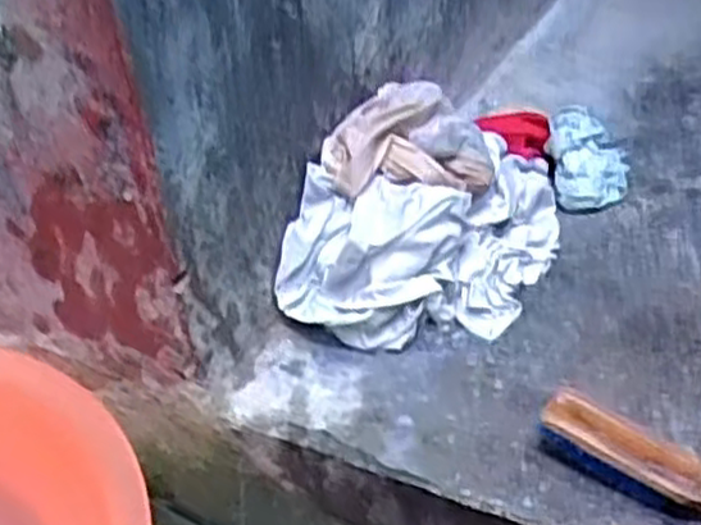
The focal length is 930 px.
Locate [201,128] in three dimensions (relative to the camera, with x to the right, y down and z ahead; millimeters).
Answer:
(-104, -93, 649)

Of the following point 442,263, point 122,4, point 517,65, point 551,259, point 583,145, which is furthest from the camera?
point 517,65

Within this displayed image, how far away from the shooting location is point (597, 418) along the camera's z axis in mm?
625

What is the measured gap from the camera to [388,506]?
66.9cm

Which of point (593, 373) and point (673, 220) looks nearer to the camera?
point (593, 373)

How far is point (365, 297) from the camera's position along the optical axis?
0.742 m

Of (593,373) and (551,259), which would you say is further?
(551,259)

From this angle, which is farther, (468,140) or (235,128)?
(468,140)

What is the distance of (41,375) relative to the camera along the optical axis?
2.405 ft

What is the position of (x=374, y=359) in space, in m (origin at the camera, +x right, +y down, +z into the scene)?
(0.020, 0.078, 0.751)

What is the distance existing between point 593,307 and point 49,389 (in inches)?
17.68

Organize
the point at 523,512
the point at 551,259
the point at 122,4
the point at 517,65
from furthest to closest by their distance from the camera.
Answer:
the point at 517,65 > the point at 551,259 > the point at 523,512 > the point at 122,4

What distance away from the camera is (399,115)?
0.803m

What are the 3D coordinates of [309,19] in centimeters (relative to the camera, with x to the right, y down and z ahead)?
(-3.4, -19.9, 76.2)

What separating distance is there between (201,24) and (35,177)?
17.0cm

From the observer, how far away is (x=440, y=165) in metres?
0.802

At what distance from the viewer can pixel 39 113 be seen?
631 mm

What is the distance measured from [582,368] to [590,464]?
12.2 centimetres

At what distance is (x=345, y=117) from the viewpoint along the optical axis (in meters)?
0.842

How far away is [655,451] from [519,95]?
672 millimetres

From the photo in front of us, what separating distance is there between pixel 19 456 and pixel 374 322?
0.294 meters

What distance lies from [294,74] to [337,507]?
1.124 ft

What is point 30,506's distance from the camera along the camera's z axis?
0.702 m
